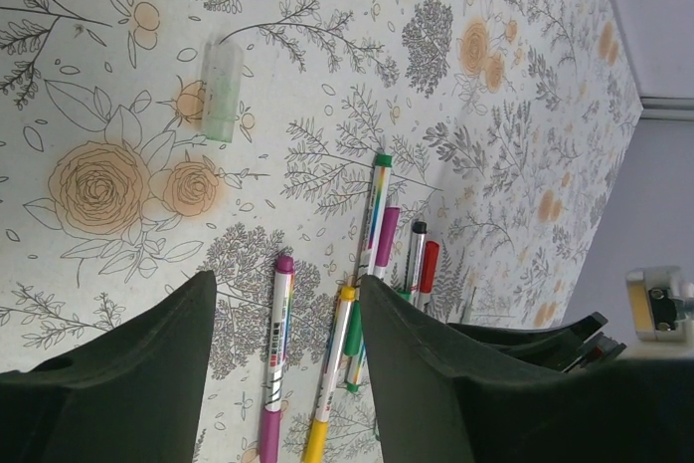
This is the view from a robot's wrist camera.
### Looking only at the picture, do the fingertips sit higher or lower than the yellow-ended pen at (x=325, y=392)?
higher

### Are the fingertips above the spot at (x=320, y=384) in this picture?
yes

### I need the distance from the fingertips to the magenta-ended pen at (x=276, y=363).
12.6 cm

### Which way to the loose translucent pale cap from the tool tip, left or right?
left

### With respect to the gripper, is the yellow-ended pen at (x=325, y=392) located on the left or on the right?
right

